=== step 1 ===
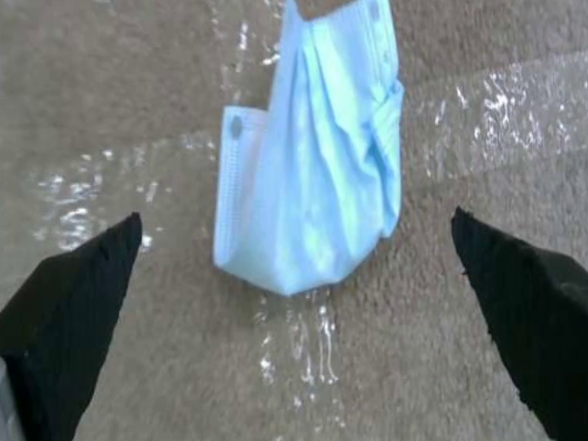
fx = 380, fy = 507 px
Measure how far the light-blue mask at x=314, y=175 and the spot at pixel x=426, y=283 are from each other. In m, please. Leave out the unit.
0.088

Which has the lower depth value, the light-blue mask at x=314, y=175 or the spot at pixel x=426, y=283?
light-blue mask at x=314, y=175

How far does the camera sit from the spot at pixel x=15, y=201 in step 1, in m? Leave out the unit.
0.196

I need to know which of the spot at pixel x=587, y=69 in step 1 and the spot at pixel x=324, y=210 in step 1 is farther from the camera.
spot at pixel x=587, y=69 in step 1

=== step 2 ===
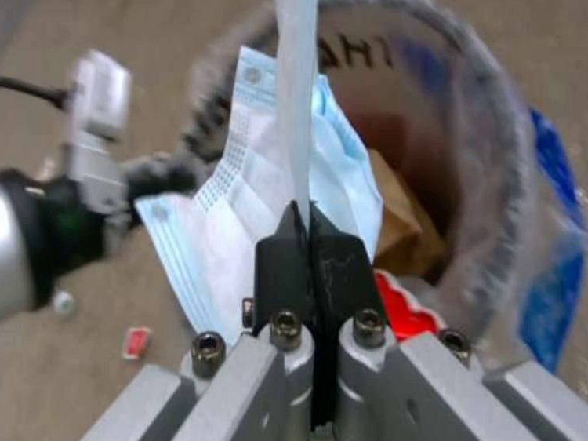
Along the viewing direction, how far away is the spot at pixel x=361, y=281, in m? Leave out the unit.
0.109

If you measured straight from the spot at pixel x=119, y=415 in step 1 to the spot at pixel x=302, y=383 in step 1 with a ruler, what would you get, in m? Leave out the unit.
0.103

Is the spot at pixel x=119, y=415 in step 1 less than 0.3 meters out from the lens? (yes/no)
Yes.

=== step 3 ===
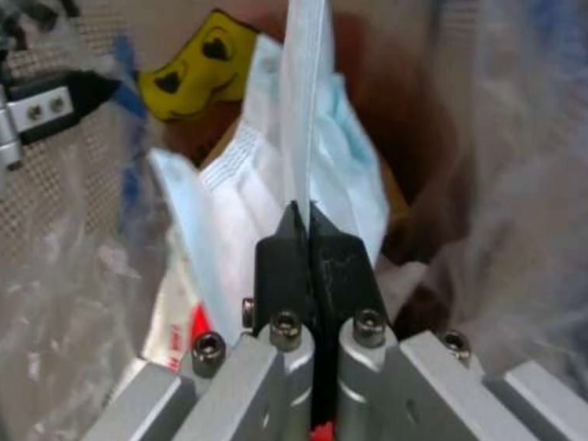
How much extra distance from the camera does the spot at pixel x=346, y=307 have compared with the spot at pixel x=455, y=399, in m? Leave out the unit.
0.031

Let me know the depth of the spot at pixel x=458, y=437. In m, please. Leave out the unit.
0.067

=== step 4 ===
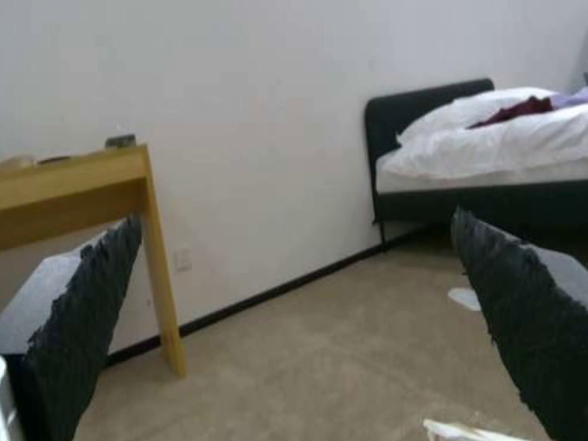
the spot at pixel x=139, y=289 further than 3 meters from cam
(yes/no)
No.

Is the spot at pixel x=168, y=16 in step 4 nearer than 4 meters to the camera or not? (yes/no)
Yes.

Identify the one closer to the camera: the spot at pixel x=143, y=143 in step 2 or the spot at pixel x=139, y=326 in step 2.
spot at pixel x=139, y=326 in step 2

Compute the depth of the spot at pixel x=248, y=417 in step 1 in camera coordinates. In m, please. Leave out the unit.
0.213

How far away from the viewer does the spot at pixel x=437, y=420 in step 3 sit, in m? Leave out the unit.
0.071

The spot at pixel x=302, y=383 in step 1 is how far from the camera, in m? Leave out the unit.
0.217

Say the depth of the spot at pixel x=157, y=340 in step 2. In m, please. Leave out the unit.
0.680

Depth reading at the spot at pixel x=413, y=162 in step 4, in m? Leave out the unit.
2.447

